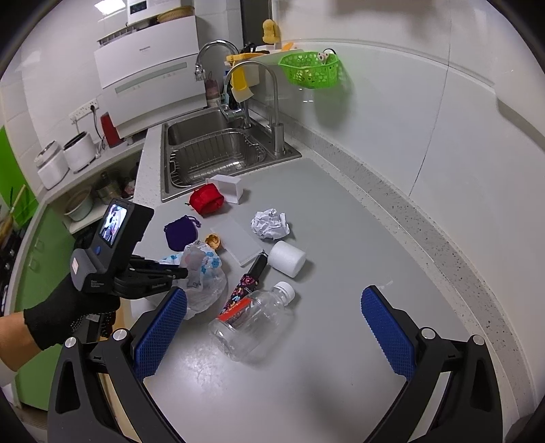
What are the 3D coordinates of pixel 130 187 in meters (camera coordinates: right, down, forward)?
(-0.974, -0.302, 1.147)

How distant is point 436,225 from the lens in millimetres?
300

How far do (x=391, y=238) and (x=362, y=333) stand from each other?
0.646 ft

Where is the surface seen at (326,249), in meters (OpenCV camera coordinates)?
(0.089, 0.031, 0.357)

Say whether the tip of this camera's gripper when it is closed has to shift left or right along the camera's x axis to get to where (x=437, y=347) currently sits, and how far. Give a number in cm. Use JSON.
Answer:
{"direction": "right", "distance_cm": 6.4}

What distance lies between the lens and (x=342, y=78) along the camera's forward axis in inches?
14.18

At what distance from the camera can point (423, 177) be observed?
0.972 ft

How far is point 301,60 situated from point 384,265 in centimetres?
50.5

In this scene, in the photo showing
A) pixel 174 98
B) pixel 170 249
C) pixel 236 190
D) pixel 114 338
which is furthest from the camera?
pixel 174 98

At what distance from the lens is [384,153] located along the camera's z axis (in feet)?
1.20

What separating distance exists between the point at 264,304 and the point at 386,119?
38.8 cm

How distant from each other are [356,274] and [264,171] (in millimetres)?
339

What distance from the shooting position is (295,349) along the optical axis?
253mm

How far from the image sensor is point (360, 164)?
1.412ft

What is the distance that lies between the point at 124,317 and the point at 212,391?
0.20 meters

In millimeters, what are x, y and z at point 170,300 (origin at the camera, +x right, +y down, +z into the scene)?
(-52, 34, 92)

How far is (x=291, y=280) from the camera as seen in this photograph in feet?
1.06

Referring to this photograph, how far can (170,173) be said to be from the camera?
56.7 centimetres

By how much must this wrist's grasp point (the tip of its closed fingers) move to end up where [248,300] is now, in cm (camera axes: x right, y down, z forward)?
(-3.3, 4.7, 11.5)

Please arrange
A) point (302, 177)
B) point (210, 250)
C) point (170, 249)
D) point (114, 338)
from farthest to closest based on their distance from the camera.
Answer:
point (302, 177)
point (170, 249)
point (210, 250)
point (114, 338)

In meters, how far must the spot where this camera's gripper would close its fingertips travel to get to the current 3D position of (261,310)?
0.13

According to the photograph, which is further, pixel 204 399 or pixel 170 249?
pixel 170 249

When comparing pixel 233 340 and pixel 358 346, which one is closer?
pixel 233 340

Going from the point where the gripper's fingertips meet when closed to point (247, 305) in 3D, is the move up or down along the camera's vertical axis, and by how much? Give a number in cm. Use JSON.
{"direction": "down", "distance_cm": 5.1}

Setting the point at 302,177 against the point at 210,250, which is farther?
the point at 302,177

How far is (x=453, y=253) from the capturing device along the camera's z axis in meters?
0.27

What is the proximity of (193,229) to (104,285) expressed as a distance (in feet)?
0.79
